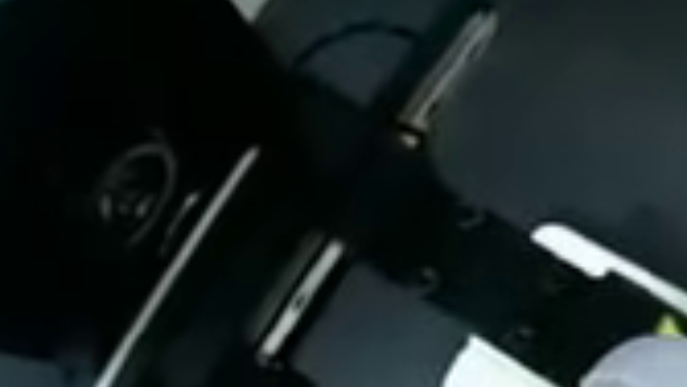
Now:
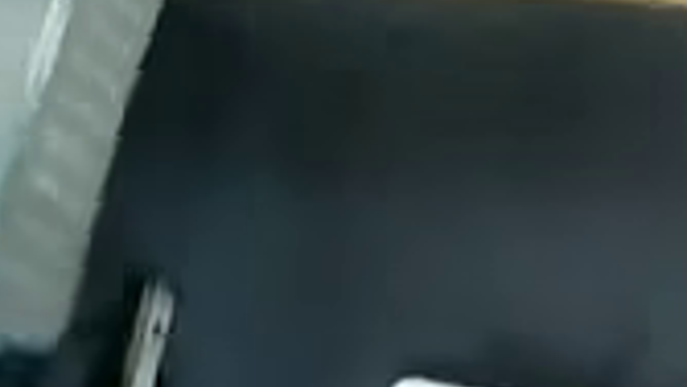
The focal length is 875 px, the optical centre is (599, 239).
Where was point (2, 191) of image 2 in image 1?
out of view
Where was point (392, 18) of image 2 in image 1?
out of view
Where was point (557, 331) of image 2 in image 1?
out of view
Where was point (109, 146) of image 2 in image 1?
out of view
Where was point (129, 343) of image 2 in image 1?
[446, 46]
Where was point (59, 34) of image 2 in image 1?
out of view
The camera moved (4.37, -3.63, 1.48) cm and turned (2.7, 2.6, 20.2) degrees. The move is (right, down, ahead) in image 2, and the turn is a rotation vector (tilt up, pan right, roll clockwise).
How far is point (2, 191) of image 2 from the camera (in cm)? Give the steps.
Same point in image 1: out of view, so can't triangulate
Estimated depth ≈ 29.6 cm
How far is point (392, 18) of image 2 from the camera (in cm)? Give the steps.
Same point in image 1: out of view, so can't triangulate
Estimated depth ≈ 39.2 cm
